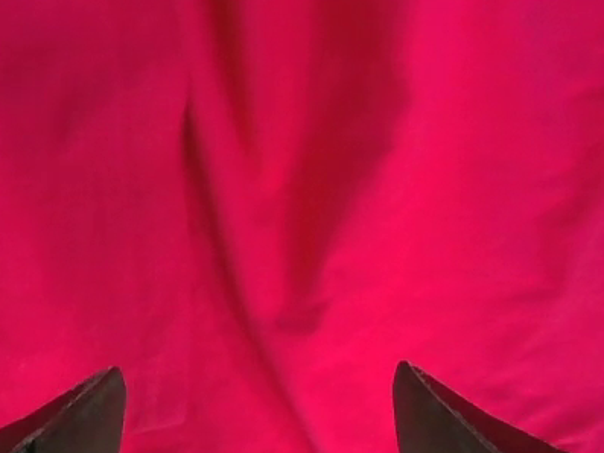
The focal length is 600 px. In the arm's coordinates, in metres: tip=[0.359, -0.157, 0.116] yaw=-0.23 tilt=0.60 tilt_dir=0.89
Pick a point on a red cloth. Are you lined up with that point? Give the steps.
Red cloth: at (248, 175)
Spot straight below the gripper: (188, 272)
Offset right in the image: about 0.025 m
Offset up in the image: about 0.038 m
Image right, in the arm's axes = (cos(yaw), sin(yaw)) = (cos(-0.23), sin(-0.23)) = (0.974, -0.228)
Image up, in the arm's axes = (-sin(yaw), cos(yaw)) = (0.228, 0.974)
Move = offset right * image right + offset up * image up = 0.025 * (0.974, -0.228) + 0.038 * (0.228, 0.974) = (0.033, 0.031) m
Goal = tip + move = (0.359, -0.157) + (0.033, 0.031) = (0.392, -0.126) m
Length of the move = sqrt(0.033^2 + 0.031^2) = 0.045 m
Lined up (within 0.02 m)? 0.045 >= 0.02, so no
